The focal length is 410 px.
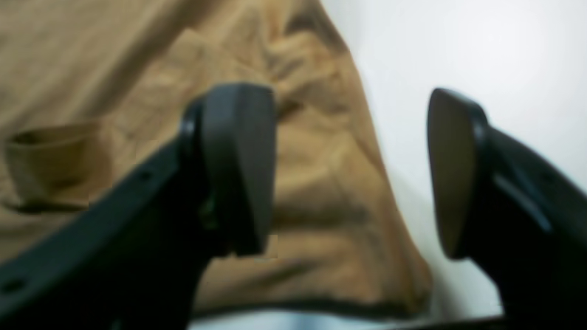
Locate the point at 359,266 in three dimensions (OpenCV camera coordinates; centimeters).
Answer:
(3.0, 4.5, 17.8)

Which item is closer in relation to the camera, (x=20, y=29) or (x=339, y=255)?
(x=339, y=255)

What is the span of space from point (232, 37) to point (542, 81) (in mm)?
158

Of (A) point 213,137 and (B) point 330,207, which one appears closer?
(A) point 213,137

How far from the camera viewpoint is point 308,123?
205mm

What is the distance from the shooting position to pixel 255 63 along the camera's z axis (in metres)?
0.21

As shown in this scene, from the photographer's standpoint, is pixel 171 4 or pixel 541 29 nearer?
pixel 541 29

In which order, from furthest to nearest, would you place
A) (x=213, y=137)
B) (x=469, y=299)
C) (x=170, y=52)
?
1. (x=170, y=52)
2. (x=469, y=299)
3. (x=213, y=137)

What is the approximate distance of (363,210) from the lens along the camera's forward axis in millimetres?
180

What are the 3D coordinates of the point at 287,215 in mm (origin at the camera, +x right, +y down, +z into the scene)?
(-2, 24, 195)

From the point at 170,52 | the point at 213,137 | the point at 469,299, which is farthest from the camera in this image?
the point at 170,52

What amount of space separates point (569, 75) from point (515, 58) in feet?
0.08

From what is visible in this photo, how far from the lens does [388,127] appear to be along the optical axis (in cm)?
19.5

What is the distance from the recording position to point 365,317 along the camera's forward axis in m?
0.17

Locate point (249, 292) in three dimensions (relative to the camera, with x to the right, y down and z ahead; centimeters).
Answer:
(-1.8, 5.6, 18.4)

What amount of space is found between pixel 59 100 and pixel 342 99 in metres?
0.17

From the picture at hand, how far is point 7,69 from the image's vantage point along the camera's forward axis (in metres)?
0.29

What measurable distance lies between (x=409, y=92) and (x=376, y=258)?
8.2 cm

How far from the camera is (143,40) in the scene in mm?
242

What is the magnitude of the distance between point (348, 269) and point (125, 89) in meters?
0.16

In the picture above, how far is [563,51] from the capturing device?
0.548ft

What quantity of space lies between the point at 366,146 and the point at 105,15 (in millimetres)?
190

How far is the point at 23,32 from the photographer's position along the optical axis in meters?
0.29
